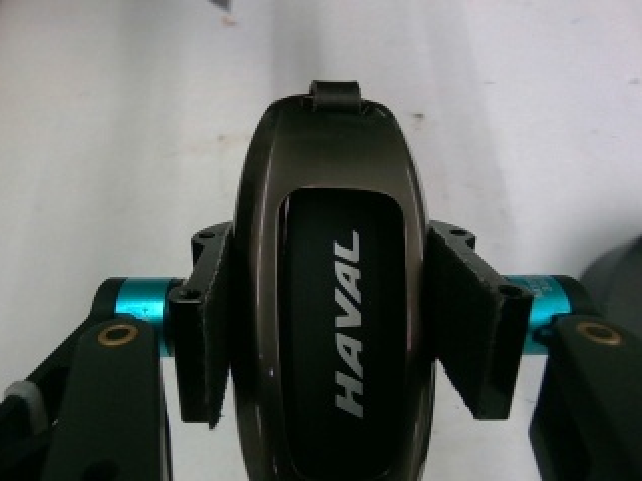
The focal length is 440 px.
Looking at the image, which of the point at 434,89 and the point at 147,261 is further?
the point at 434,89

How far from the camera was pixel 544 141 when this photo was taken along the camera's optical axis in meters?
0.279

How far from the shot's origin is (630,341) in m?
0.069

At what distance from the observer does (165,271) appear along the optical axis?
20.9cm

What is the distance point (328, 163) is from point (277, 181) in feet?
0.037

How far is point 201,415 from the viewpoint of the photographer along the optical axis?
0.075m

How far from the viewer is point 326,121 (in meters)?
0.098

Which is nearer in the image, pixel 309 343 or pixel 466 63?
pixel 309 343

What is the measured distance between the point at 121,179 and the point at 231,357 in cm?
17.1

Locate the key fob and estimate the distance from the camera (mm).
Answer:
(330,291), 88 mm

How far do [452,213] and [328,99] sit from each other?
16.5 cm

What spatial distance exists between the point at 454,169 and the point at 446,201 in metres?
0.023

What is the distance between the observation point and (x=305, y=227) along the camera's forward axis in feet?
0.291

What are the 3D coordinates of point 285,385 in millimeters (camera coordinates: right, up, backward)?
(-7, -29, -85)

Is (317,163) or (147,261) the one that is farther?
(147,261)

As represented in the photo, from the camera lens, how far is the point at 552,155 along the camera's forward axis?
0.904 feet

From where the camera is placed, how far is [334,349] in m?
0.087

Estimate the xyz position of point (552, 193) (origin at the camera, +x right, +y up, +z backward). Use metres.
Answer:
(0.133, 0.027, -0.264)
